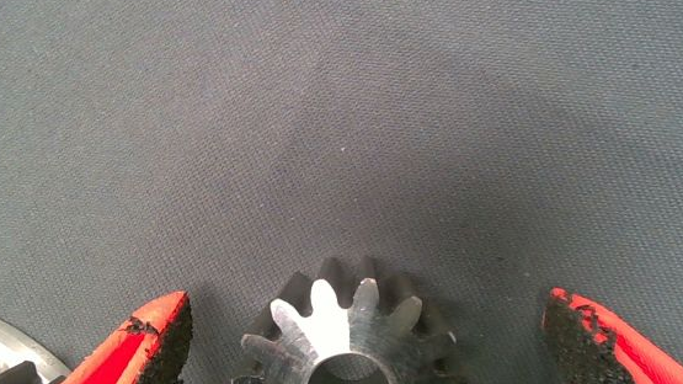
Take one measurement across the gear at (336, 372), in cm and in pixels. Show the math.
Physical span ≈ 3.6 cm
Edges: (241, 372), (448, 372)
Span in pixels = 448 - 241 = 207 px
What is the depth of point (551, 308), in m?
0.099
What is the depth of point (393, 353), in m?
0.081
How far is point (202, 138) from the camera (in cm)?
10.6
